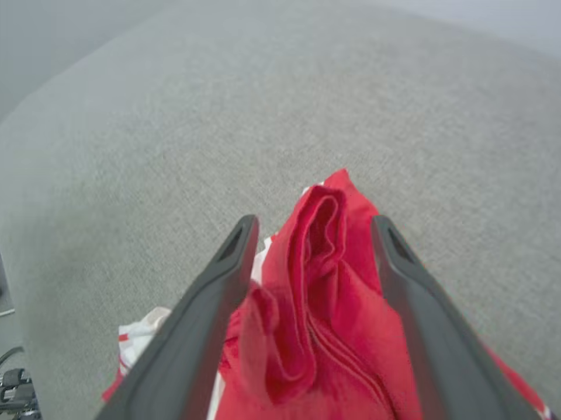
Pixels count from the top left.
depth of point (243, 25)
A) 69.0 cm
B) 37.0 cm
B) 37.0 cm
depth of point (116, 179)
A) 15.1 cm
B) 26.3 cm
B) 26.3 cm
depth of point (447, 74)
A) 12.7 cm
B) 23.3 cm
B) 23.3 cm
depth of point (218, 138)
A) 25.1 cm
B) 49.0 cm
A) 25.1 cm
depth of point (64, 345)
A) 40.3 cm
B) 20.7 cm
B) 20.7 cm
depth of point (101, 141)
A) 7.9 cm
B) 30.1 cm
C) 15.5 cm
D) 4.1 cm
B) 30.1 cm
